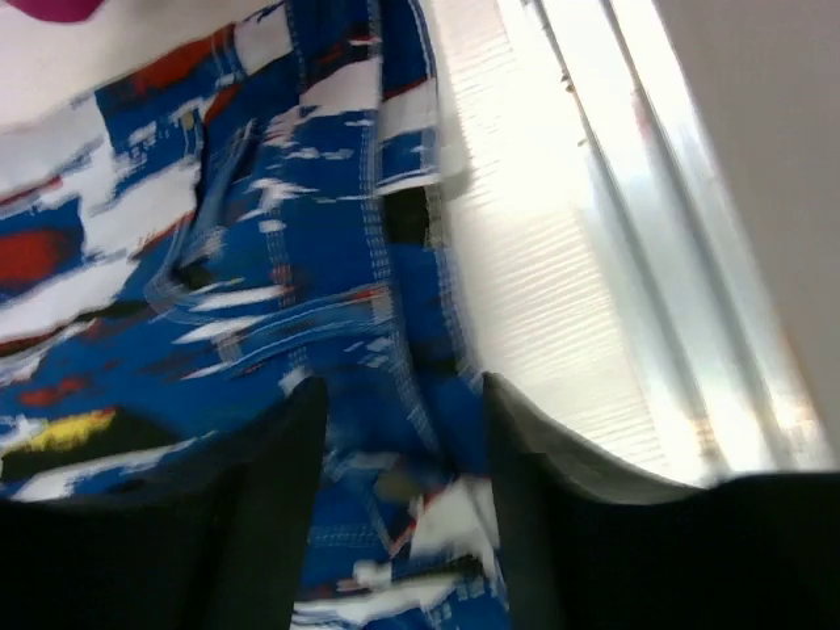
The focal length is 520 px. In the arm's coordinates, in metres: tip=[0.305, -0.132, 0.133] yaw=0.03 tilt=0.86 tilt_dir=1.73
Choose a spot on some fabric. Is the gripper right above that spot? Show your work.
Fabric: at (219, 223)
Where the gripper would land: (447, 352)
Error right in the picture ≈ -0.111 m
Error up in the picture ≈ 0.065 m
Picture right, in the arm's axes = (cos(yaw), sin(yaw)) = (cos(0.03), sin(0.03)) = (1.000, 0.030)
Picture up, in the arm's axes = (-sin(yaw), cos(yaw)) = (-0.030, 1.000)
Move = error right × picture right + error up × picture up = -0.111 × (1.000, 0.030) + 0.065 × (-0.030, 1.000) = (-0.113, 0.062) m
Target = tip + move = (0.305, -0.132) + (-0.113, 0.062) = (0.192, -0.070) m
Length of the move = √((-0.113)² + 0.062²) = 0.129 m
Lined up (within 0.02 m)? 0.129 ≥ 0.02, so no
